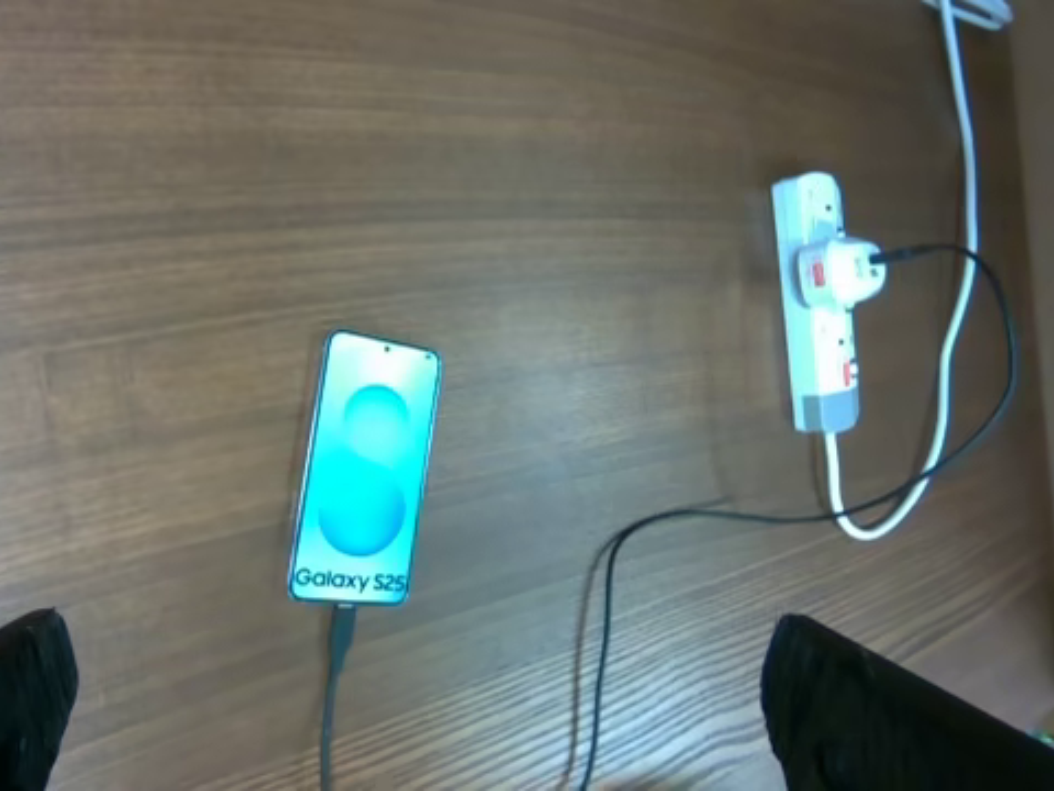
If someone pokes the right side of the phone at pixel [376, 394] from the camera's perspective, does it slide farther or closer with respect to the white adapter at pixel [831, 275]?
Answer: Farther
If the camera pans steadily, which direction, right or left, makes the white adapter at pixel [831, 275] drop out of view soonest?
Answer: Left
